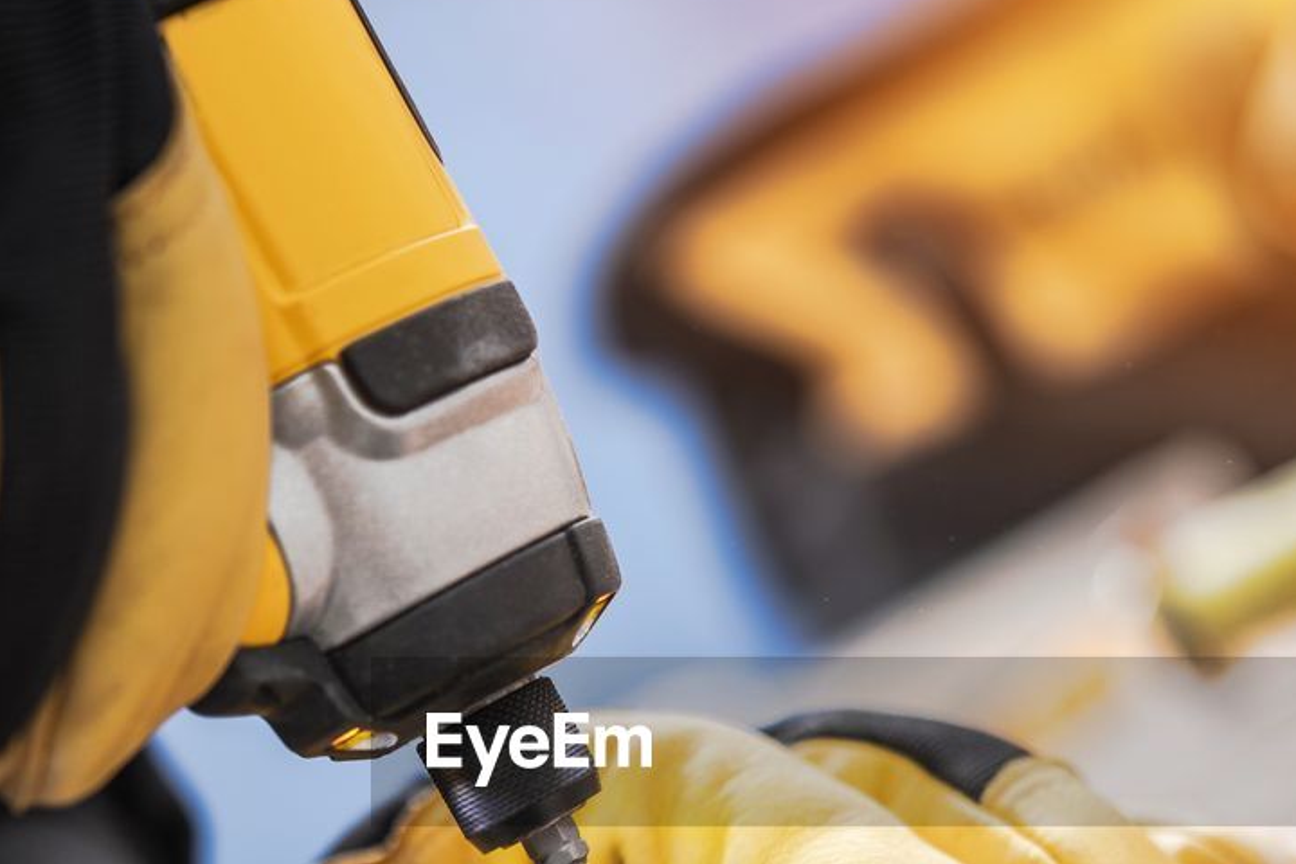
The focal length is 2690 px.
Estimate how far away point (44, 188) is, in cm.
35.4
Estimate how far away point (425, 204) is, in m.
0.409
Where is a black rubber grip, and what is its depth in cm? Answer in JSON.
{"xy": [441, 350], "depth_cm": 40.3}
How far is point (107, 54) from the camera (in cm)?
36.4
